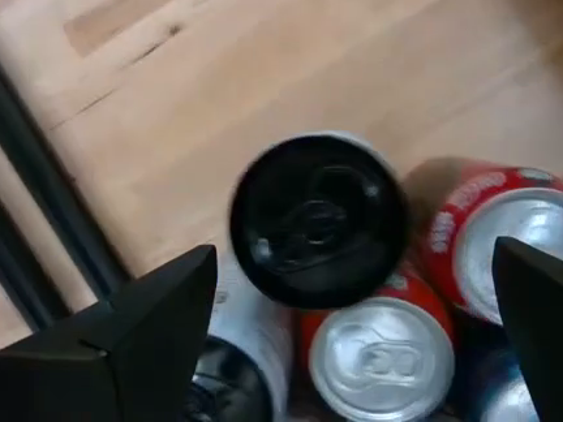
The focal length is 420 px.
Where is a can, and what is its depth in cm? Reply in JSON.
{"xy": [375, 344], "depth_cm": 16.0}
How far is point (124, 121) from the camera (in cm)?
28.2
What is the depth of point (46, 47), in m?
0.28
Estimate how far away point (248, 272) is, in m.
0.13
